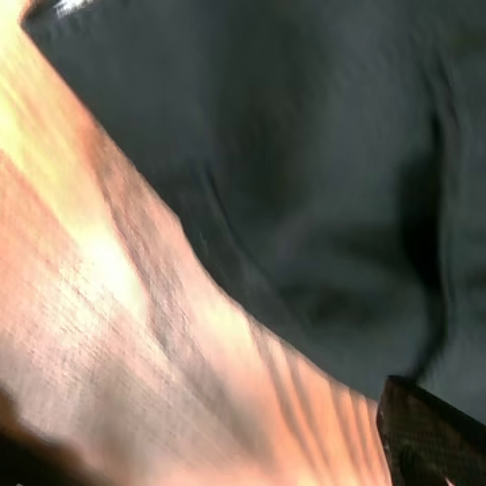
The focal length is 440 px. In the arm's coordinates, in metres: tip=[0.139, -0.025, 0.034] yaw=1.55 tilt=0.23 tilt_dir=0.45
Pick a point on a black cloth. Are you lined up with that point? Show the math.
Black cloth: pixel (370, 141)
Spot straight below the gripper: (171, 257)
Error right in the image: about 0.052 m
Error up in the image: about 0.037 m
Image right, in the arm's axes = (cos(yaw), sin(yaw)) = (cos(1.55), sin(1.55)) = (0.021, 1.000)
Image up, in the arm's axes = (-sin(yaw), cos(yaw)) = (-1.000, 0.021)
Move = error right * image right + error up * image up = 0.052 * (0.021, 1.000) + 0.037 * (-1.000, 0.021) = (-0.036, 0.053) m
New position = tip + move = (0.139, -0.025) + (-0.036, 0.053) = (0.103, 0.028) m
Length of the move = sqrt((-0.036)^2 + 0.053^2) = 0.064 m
Lined up (within 0.02 m)? 0.064 >= 0.02, so no
